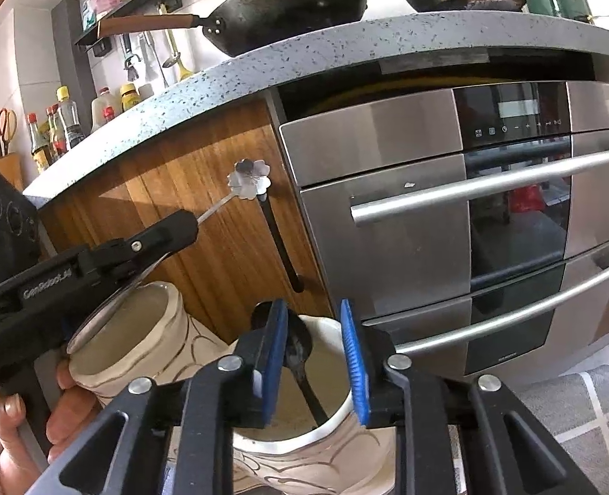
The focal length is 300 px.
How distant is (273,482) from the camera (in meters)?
0.108

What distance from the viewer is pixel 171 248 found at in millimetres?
157

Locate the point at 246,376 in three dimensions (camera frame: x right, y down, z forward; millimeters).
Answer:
(-17, 37, 77)

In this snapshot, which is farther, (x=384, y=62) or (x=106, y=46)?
(x=106, y=46)

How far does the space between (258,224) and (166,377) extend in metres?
0.250

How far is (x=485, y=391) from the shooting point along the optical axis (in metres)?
0.062

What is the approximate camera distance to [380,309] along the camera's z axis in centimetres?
40.4

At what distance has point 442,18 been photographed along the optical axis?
0.202m

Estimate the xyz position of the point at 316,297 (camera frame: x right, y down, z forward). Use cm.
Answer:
(1.7, 6.7, 39.7)

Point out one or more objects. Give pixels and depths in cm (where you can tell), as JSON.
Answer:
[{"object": "cream ceramic holder", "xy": [138, 339]}, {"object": "speckled grey counter", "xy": [267, 61], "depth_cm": 24.0}, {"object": "steel oven", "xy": [410, 210], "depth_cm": 28.7}, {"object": "wooden cabinet door", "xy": [224, 214], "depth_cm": 35.0}, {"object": "black wok", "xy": [296, 4], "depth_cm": 36.1}, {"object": "black spoon", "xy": [298, 370]}]

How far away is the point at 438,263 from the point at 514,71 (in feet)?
1.012

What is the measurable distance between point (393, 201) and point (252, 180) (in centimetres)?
15.8

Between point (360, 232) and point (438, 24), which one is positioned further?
point (360, 232)

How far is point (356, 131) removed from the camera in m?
0.296

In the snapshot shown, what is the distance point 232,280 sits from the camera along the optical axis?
15.53 inches

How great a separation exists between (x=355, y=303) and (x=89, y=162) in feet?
1.344

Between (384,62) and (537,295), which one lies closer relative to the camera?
(384,62)

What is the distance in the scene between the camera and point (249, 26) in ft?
1.275
